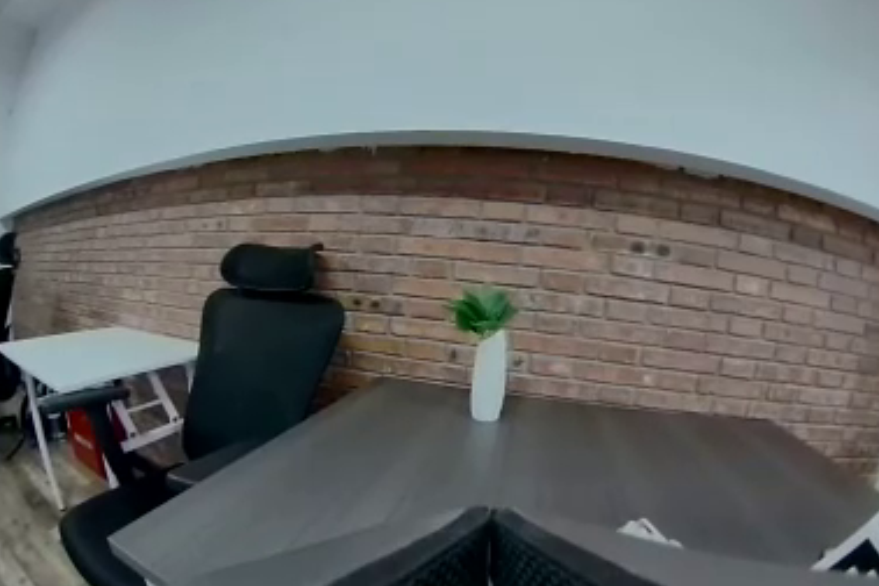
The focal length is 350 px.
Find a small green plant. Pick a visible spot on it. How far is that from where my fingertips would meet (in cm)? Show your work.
Where the fingertips would meet: pixel (510, 499), depth ≈ 11.0 cm
Small green plant: pixel (489, 310), depth ≈ 72.1 cm
Ahead = object depth − fingertip depth = 72.1 − 11.0 = 61.1 cm
Right of the fingertips ≈ -0.2 cm
Down from the fingertips ≈ -11.0 cm
Distance = √(ahead² + right² + down²) = √(61.1² + (-0.2)² + (-11.0)²) = 62.1 cm
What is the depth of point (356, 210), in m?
0.984
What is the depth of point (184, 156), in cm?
91.1
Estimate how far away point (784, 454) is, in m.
0.659
